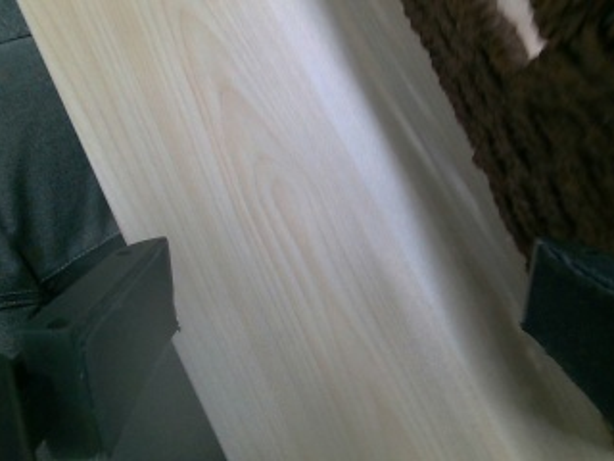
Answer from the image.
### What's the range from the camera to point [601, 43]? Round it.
That's 3 inches.

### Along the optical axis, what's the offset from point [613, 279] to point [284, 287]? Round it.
4 inches more distance.

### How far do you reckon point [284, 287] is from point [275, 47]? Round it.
approx 4 inches

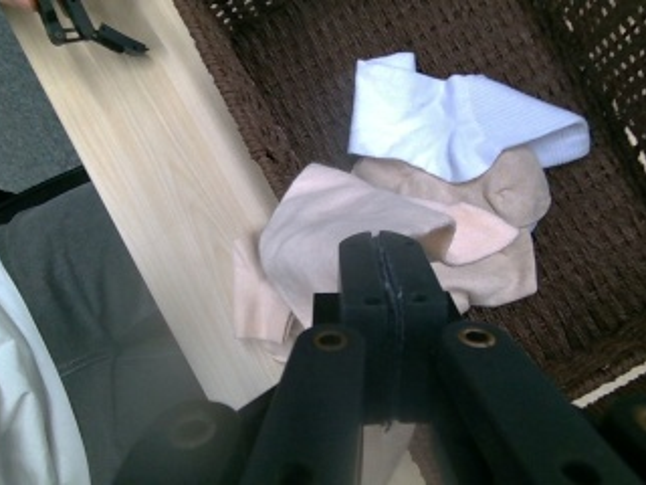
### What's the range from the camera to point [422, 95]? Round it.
That's 14 inches.

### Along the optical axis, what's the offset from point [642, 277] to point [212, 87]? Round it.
2 inches more distance.

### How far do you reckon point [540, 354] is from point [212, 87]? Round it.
approx 14 inches

